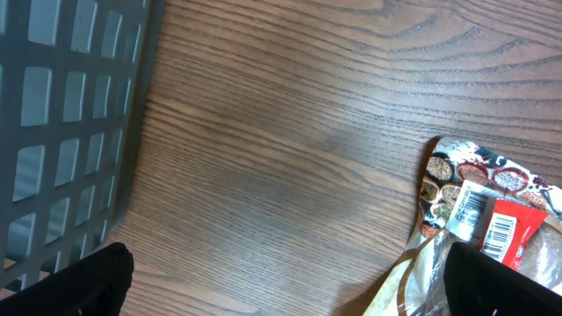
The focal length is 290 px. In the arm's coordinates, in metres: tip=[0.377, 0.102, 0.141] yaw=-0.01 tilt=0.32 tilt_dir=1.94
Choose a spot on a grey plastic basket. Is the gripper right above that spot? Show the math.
Grey plastic basket: pixel (71, 40)
Spot straight below the gripper: (303, 172)
Offset right in the picture ≈ -0.106 m
Offset up in the picture ≈ 0.081 m
Picture right, in the arm's axes = (cos(yaw), sin(yaw)) = (cos(-0.01), sin(-0.01)) = (1.000, -0.010)
Picture up, in the arm's axes = (-sin(yaw), cos(yaw)) = (0.010, 1.000)
Move = offset right × picture right + offset up × picture up = -0.106 × (1.000, -0.010) + 0.081 × (0.010, 1.000) = (-0.105, 0.082) m
Target = tip + move = (0.377, 0.102) + (-0.105, 0.082) = (0.272, 0.184) m
Length of the move = √((-0.105)² + 0.082²) = 0.133 m
Lined up (within 0.02 m)? 0.133 ≥ 0.02, so no
